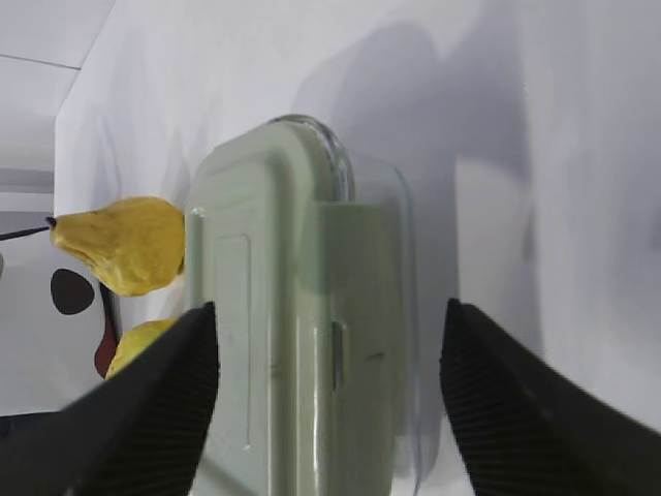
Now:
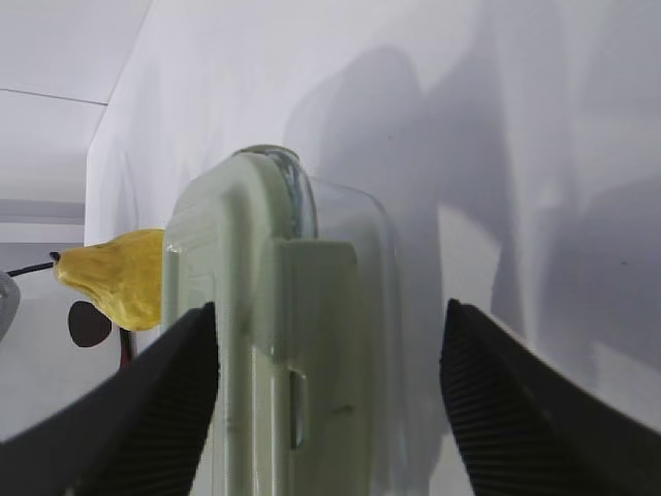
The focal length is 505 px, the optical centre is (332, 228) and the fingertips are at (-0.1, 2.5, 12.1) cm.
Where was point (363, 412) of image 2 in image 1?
[391, 358]
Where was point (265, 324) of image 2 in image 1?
[310, 279]
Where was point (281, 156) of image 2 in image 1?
[317, 127]
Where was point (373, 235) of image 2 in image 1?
[391, 200]
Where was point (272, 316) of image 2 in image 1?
[316, 272]
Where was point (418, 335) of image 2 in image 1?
[433, 292]
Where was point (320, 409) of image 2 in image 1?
[357, 355]
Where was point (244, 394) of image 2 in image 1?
[287, 343]
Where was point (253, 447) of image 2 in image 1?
[296, 391]
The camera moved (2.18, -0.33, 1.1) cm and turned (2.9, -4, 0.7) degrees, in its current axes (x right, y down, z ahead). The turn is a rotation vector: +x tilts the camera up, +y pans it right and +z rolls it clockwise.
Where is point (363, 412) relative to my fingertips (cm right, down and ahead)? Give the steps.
In image 1: (391, 358)
Lens distortion: small
With the camera's turn undone = (391, 358) rotated by (-2.9, 4, -0.7) degrees = (430, 386)
Parallax in x = 430 − 363 = 67 px
Pixels from centre = 430 − 332 = 98 px
Depth = (focal length × move right − pixels from centre × move ahead) ÷ parallax = (505 × 2.18 − 98 × 1.1) ÷ 67 = (1100.9 − 107.8) ÷ 67 = 993.1 ÷ 67 = 14.8 cm
Right of the camera = (x − centre x) × depth ÷ focal length = (363 − 332) × 14.8 ÷ 505 = 0.9 cm
Down from the camera = (y − centre y) × depth ÷ focal length = (412 − 228) × 14.8 ÷ 505 = 5.4 cm
Offset = (right, down, depth) − fingertips = (0.9, 5.4, 14.8) − (-0.1, 2.5, 12.1) = (1.0, 2.9, 2.7) cm
Would the fingertips close on that exact spot? no
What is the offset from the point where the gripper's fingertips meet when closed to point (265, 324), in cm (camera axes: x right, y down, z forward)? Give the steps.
In image 1: (310, 279)
Lens distortion: small
With the camera's turn undone = (310, 279) rotated by (-2.9, 4, -0.7) degrees = (346, 305)
Parallax in x = 346 − 265 = 81 px
Pixels from centre = 346 − 332 = 14 px
Depth = (focal length × move right − pixels from centre × move ahead) ÷ parallax = (505 × 2.18 − 14 × 1.1) ÷ 81 = (1100.9 − 15.4) ÷ 81 = 1085.5 ÷ 81 = 13.4 cm
Right of the camera = (x − centre x) × depth ÷ focal length = (265 − 332) × 13.4 ÷ 505 = -1.8 cm
Down from the camera = (y − centre y) × depth ÷ focal length = (324 − 228) × 13.4 ÷ 505 = 2.5 cm
Offset = (right, down, depth) − fingertips = (-1.8, 2.5, 13.4) − (-0.1, 2.5, 12.1) = (-1.7, 0.0, 1.3) cm
Would the fingertips close on that exact spot? maybe
